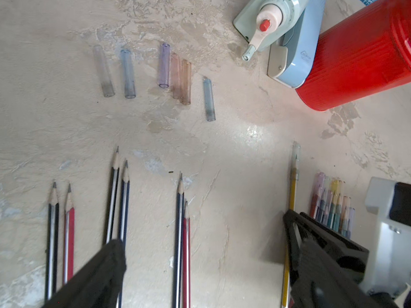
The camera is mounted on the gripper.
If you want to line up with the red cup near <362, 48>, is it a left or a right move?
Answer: right
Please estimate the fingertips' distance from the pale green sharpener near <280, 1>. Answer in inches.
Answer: 9.3
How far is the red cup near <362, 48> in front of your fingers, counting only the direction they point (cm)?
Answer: 19.3
